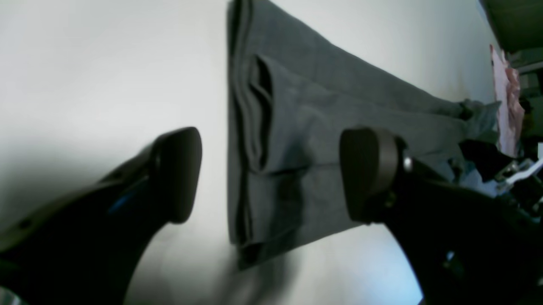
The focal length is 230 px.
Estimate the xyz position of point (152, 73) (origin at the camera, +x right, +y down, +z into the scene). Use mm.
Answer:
(-56, -37, 104)

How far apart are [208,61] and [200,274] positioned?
0.359 ft

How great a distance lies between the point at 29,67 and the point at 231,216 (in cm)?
10.1

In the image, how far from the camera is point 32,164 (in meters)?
0.079

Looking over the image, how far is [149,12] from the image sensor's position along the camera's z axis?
10.4cm

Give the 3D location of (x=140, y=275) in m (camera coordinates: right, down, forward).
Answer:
(-0.059, 0.052, 0.098)

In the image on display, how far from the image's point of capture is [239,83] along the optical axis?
119 millimetres

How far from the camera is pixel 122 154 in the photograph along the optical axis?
96 mm

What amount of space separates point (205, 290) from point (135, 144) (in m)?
0.080

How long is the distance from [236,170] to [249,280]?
66mm

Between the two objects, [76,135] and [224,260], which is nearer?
[76,135]

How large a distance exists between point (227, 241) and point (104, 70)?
9.8 centimetres

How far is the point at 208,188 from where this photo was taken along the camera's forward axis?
0.391 ft

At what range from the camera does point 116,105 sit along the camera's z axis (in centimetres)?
9.5

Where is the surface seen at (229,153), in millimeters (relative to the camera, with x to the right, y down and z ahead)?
(-24, -1, 120)

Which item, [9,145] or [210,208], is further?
[210,208]

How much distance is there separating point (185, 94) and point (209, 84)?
0.045ft

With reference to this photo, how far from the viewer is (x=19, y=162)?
77mm

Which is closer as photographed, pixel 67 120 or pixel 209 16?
pixel 67 120

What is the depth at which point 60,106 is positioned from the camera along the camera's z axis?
0.084 m

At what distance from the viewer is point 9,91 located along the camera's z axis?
0.076 meters
